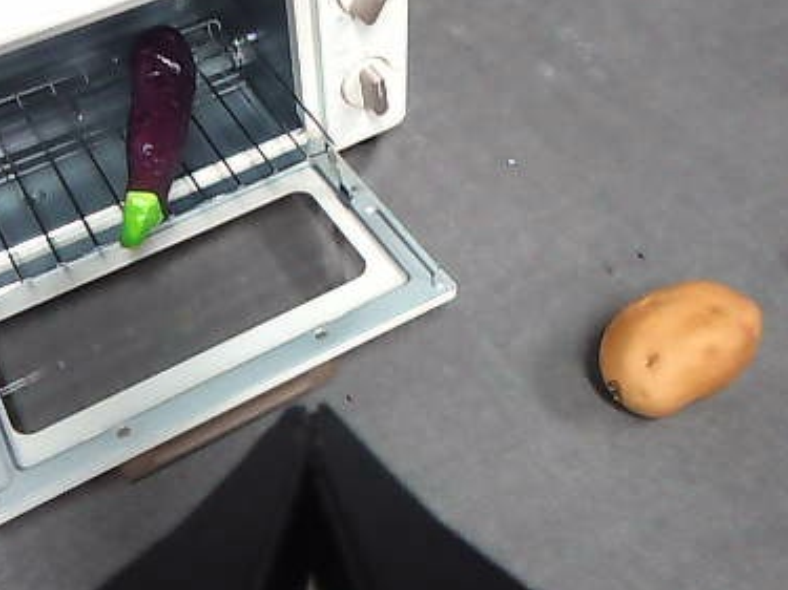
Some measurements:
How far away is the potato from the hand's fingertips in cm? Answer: 43.2
